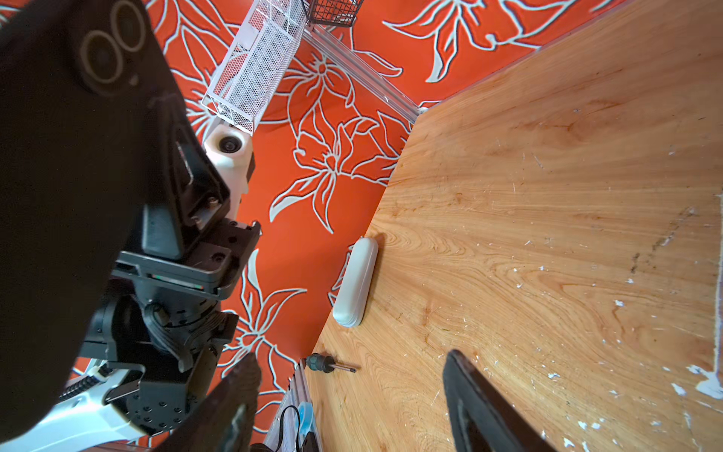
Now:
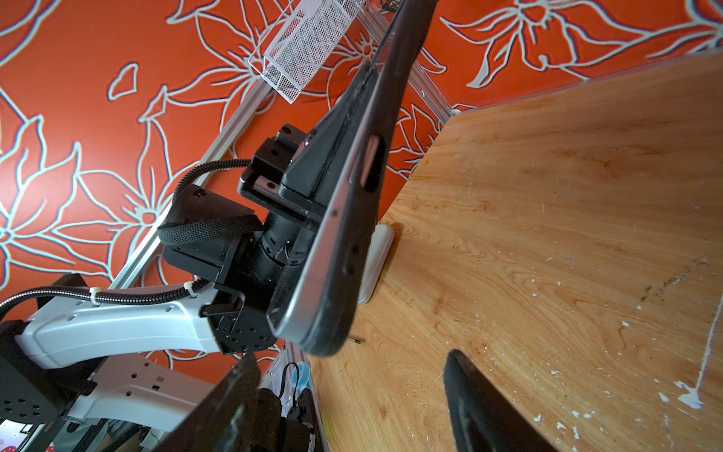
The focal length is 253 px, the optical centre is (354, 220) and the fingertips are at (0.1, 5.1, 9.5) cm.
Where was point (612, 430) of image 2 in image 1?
[626, 441]
